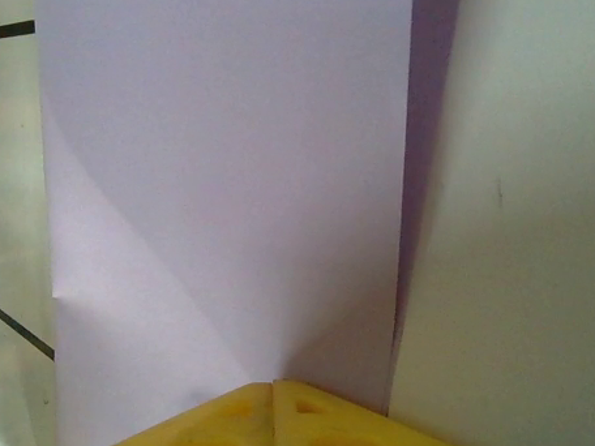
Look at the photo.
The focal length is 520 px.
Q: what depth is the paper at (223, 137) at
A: The depth is 9.9 cm.
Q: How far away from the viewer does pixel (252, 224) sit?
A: 9.7 cm, roughly.
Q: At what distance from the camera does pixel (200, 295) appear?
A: That's 10.8 cm.
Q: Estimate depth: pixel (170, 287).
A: About 11.4 cm.
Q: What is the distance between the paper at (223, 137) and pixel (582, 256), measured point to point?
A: I get 6.3 cm.
